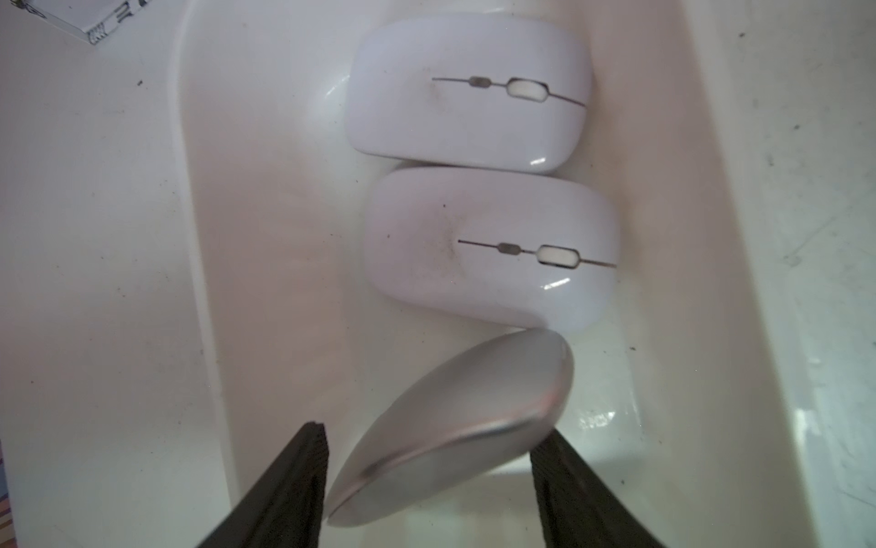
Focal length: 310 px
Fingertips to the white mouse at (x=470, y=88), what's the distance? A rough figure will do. My estimate: 12 cm.
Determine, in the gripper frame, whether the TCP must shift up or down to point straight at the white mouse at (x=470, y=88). It's up.
